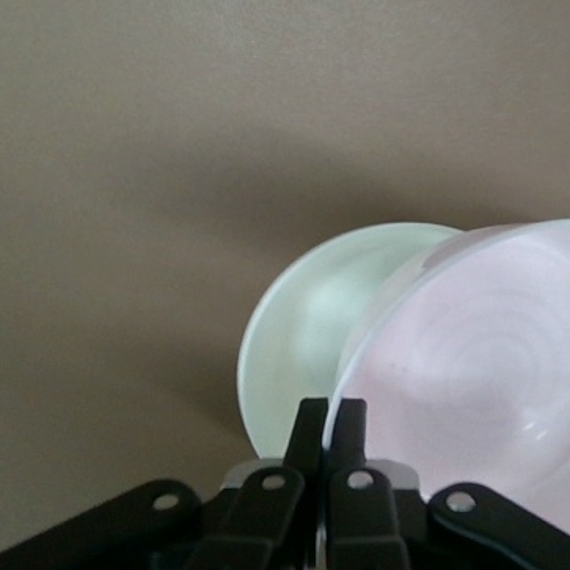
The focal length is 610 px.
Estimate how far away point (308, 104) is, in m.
0.244
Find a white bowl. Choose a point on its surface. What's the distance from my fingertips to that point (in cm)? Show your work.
Where the fingertips would meet: at (331, 434), depth ~ 16.4 cm
White bowl: at (310, 324), depth ~ 23.5 cm
Ahead = object depth - fingertip depth = 23.5 - 16.4 = 7.1 cm
Right of the fingertips ~ -1.2 cm
Down from the fingertips ~ -1.6 cm
Distance = sqrt(ahead**2 + right**2 + down**2) = sqrt(7.1**2 + (-1.2)**2 + (-1.6)**2) = 7.4 cm
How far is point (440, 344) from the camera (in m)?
0.207
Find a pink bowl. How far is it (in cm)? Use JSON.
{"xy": [569, 371], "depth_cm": 20.8}
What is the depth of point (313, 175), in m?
0.249
